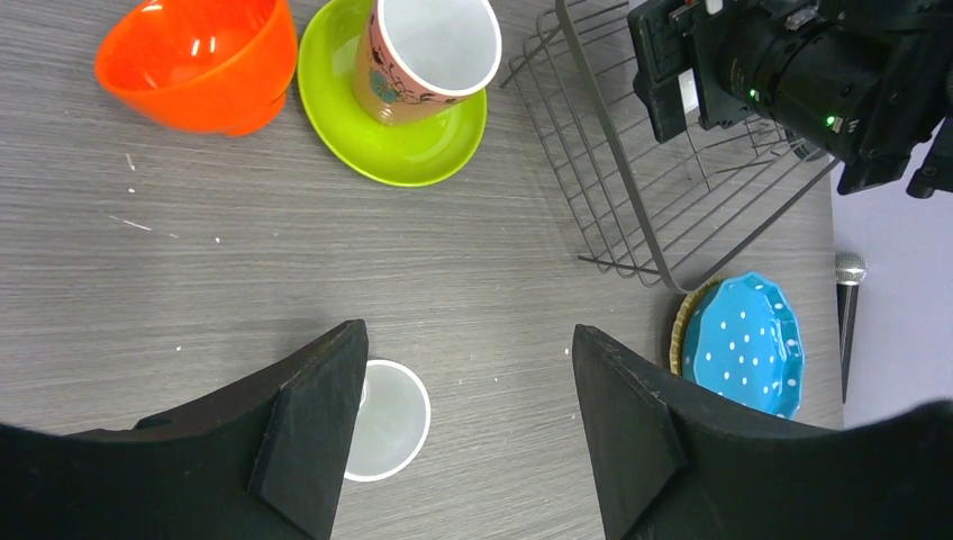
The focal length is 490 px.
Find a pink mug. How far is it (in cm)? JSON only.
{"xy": [427, 51], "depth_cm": 34.3}
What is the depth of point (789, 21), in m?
0.258
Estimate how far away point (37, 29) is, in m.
0.280
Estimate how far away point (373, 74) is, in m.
0.303
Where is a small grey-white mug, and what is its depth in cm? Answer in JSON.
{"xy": [395, 417], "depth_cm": 31.0}
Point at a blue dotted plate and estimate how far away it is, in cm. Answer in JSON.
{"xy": [744, 343], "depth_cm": 53.9}
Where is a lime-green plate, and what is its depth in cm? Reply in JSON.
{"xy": [395, 140], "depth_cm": 38.0}
